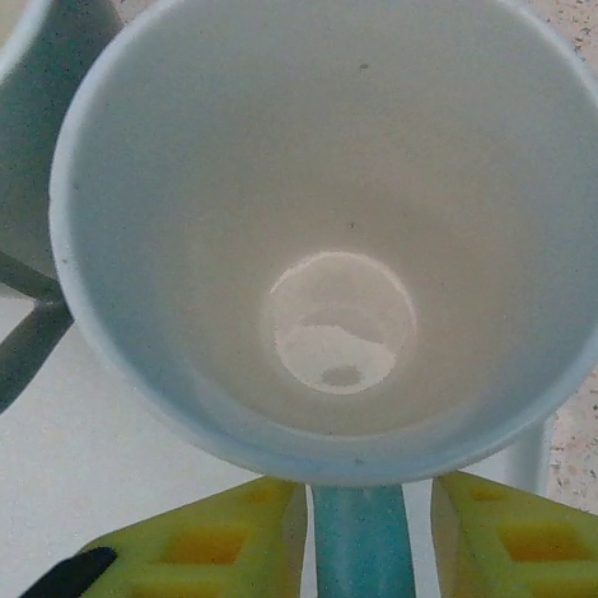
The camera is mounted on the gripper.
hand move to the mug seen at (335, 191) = 0.8cm left / 4.4cm up / 5.4cm forward
